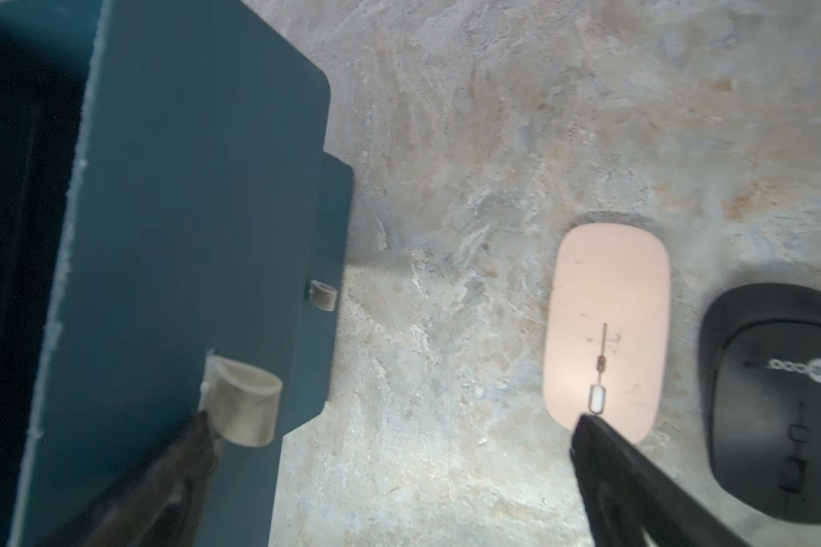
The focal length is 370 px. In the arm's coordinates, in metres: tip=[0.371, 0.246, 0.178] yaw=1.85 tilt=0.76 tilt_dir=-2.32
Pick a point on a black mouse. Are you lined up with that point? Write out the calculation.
Black mouse: at (790, 404)
Spot straight below the gripper: (514, 349)
Error right in the image ~ 0.122 m
Error up in the image ~ -0.011 m
Image right, in the arm's axes = (cos(yaw), sin(yaw)) = (cos(1.85), sin(1.85)) = (-0.276, 0.961)
Image up, in the arm's axes = (-sin(yaw), cos(yaw)) = (-0.961, -0.276)
Move = error right * image right + error up * image up = 0.122 * (-0.276, 0.961) + (-0.011) * (-0.961, -0.276) = (-0.023, 0.120) m
Goal = tip + move = (0.371, 0.246) + (-0.023, 0.120) = (0.348, 0.366) m
Length of the move = sqrt((-0.023)**2 + 0.120**2) = 0.122 m
Lined up (within 0.02 m)? 0.122 >= 0.02, so no
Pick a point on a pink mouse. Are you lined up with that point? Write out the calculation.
Pink mouse: at (608, 330)
Spot straight below the gripper: (514, 349)
Error right in the image ~ 0.054 m
Error up in the image ~ 0.016 m
Image right, in the arm's axes = (cos(yaw), sin(yaw)) = (cos(1.85), sin(1.85)) = (-0.276, 0.961)
Image up, in the arm's axes = (-sin(yaw), cos(yaw)) = (-0.961, -0.276)
Move = error right * image right + error up * image up = 0.054 * (-0.276, 0.961) + 0.016 * (-0.961, -0.276) = (-0.030, 0.047) m
Goal = tip + move = (0.371, 0.246) + (-0.030, 0.047) = (0.341, 0.293) m
Length of the move = sqrt((-0.030)**2 + 0.047**2) = 0.056 m
Lined up (within 0.02 m)? 0.056 >= 0.02, so no
